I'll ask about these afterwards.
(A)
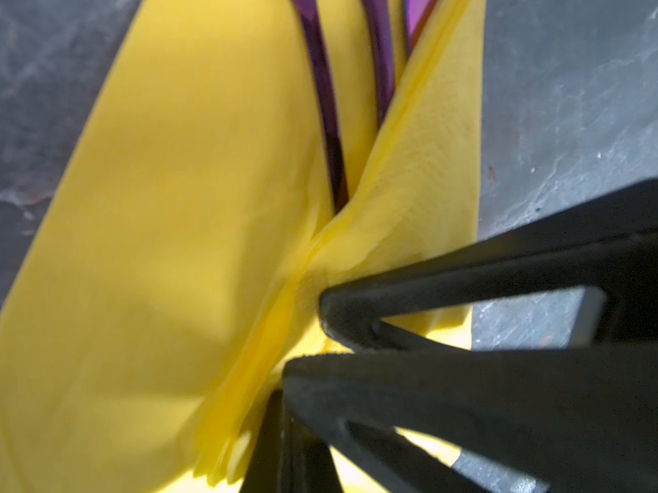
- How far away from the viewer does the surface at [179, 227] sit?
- about 2.5 in
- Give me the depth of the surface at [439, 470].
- about 2.7 in
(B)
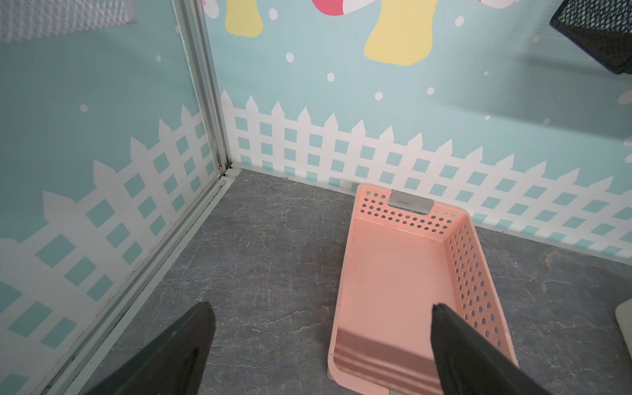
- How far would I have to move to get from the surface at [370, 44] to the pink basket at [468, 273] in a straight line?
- about 15.4 in
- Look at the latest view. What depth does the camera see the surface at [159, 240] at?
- about 17.5 in
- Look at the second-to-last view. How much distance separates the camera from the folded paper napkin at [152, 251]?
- about 2.5 in
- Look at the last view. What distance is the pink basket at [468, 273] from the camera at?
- about 14.2 in
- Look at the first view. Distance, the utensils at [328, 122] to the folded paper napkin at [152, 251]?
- about 1.9 in
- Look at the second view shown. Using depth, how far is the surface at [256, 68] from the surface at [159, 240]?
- about 14.8 in
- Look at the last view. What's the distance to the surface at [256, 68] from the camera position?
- about 17.2 in
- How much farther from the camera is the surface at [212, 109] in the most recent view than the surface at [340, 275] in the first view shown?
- 15.7 in
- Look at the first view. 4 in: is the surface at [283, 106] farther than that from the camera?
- nope
